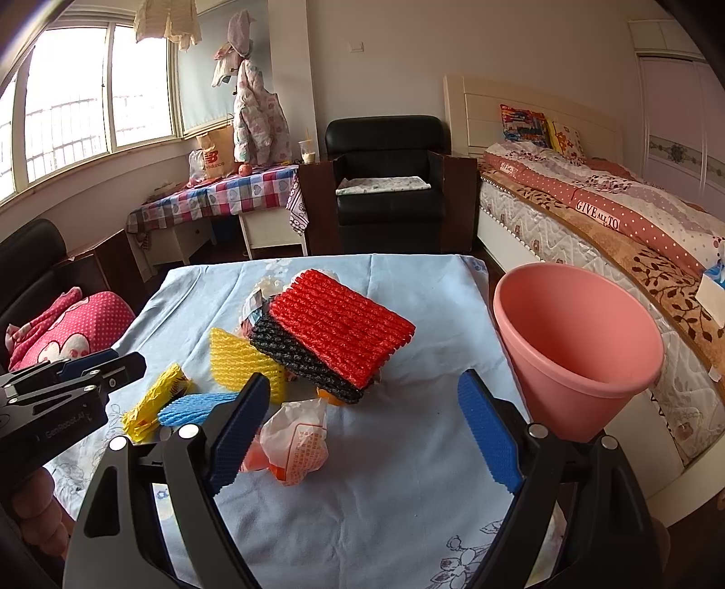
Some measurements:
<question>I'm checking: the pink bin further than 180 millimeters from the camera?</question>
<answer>yes</answer>
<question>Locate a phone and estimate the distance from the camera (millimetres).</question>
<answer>I can't answer that: there isn't a phone in the photo.</answer>
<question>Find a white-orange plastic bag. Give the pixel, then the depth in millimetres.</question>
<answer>299,442, 155 millimeters</answer>
